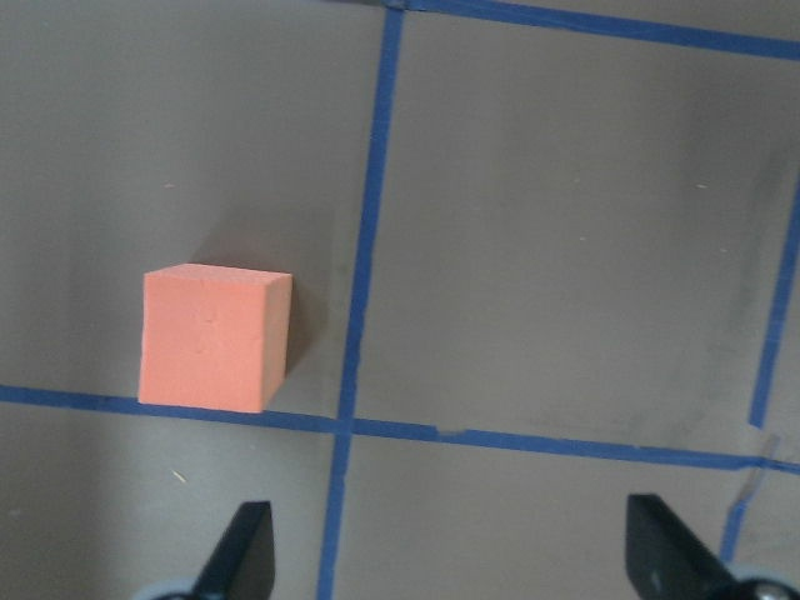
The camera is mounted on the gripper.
| measured fingertip distance to the orange block | 154 mm |
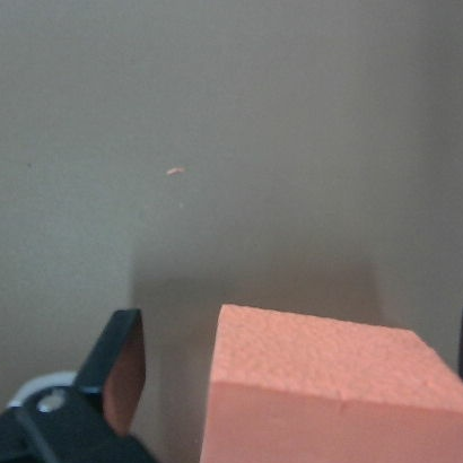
| measured fingertip distance to the orange block | 53 mm |
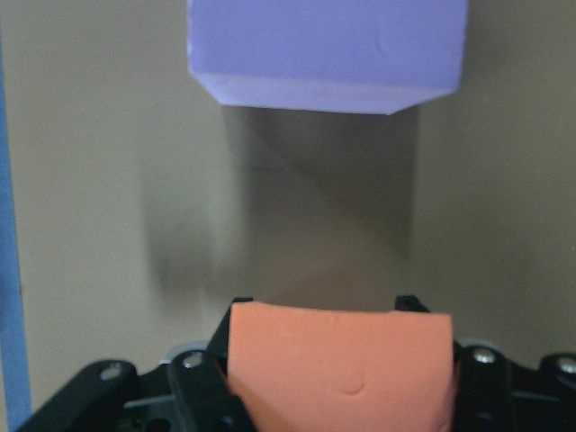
| measured fingertip distance to the purple block at (340,56) | 98 mm |
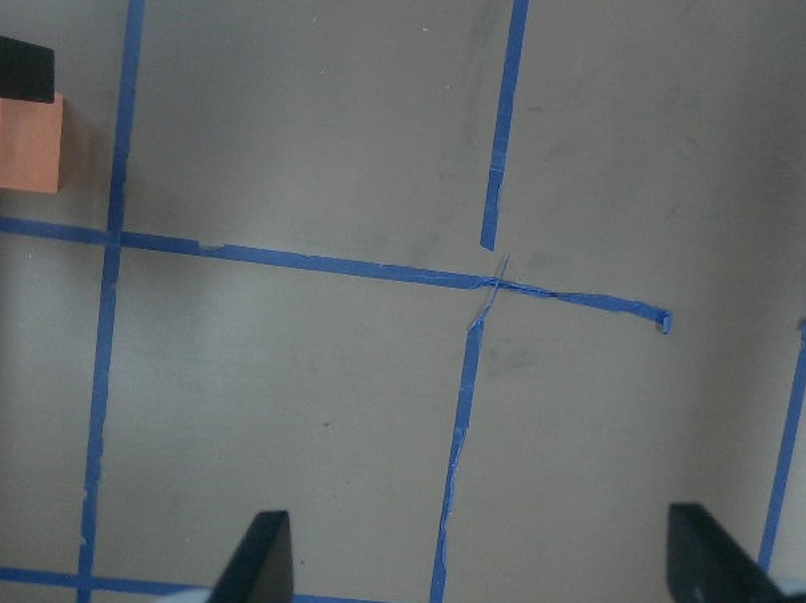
| measured fingertip distance to the orange block | 363 mm |
